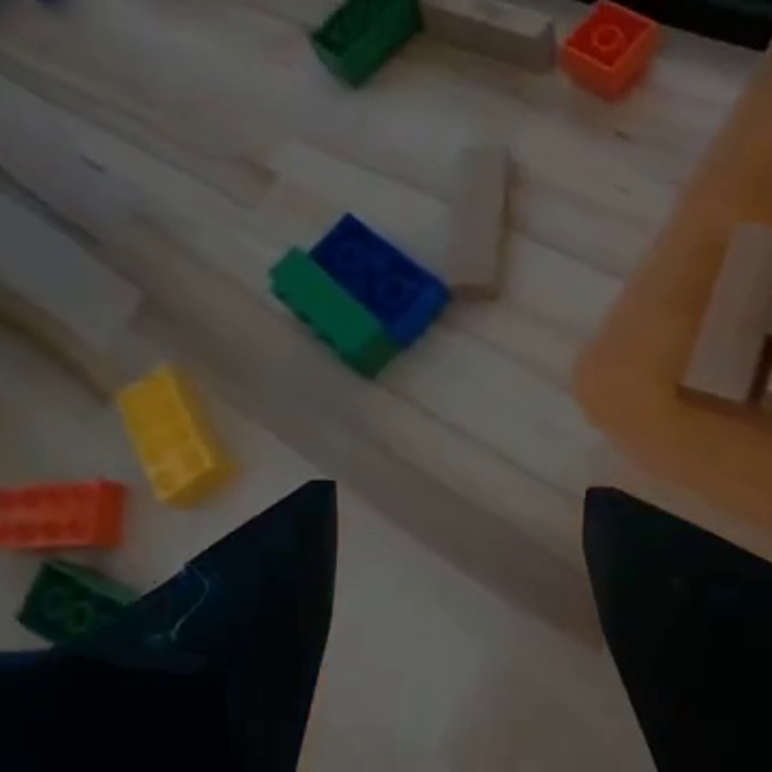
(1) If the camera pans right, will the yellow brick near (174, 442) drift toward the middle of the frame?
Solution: no
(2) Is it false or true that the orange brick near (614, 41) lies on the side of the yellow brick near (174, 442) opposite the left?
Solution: true
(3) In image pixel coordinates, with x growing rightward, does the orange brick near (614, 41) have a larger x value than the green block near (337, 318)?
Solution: yes
